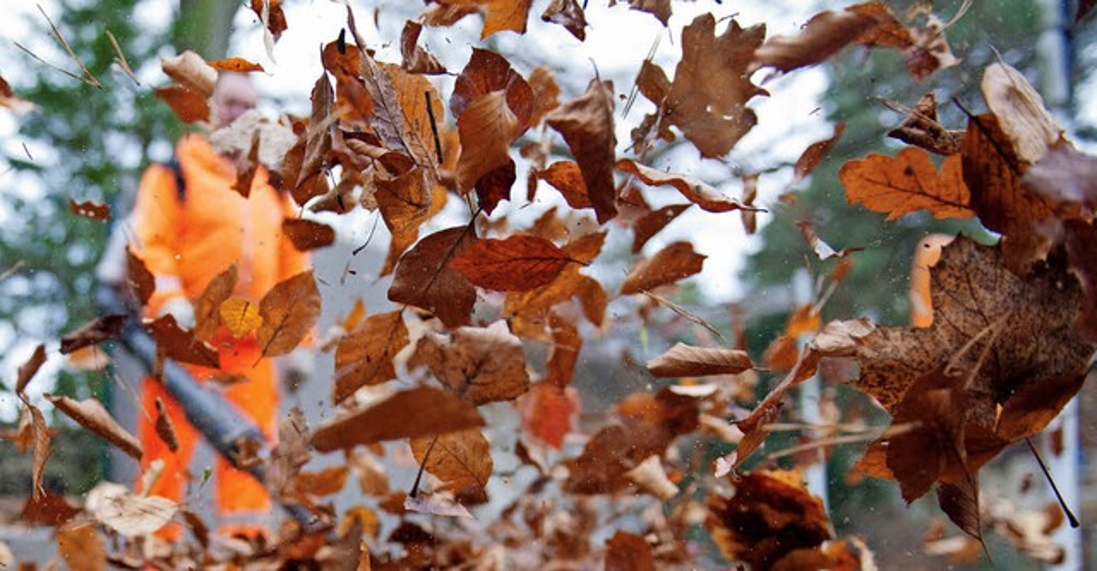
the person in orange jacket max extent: 1.69 meters.
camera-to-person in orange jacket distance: 3.32 meters.
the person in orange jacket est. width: 0.58 meters.
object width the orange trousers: 0.50 meters.
